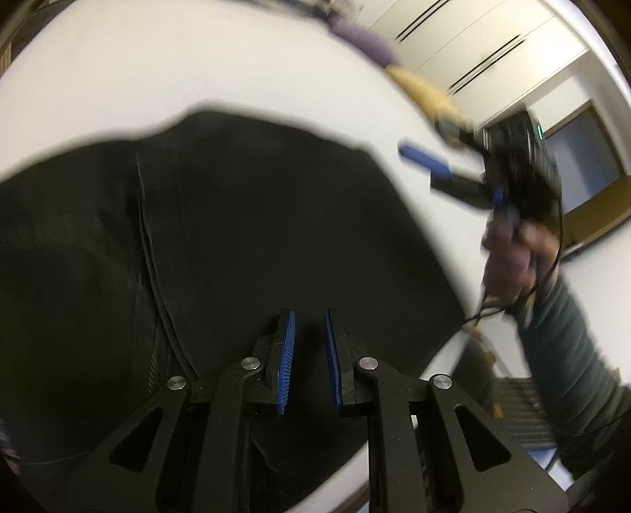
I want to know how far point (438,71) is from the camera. 2.20 m
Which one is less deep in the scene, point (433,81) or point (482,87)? point (482,87)
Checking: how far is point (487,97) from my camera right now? 1.99 m
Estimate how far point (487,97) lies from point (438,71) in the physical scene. 0.73 m
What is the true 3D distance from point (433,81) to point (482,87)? 0.69 m
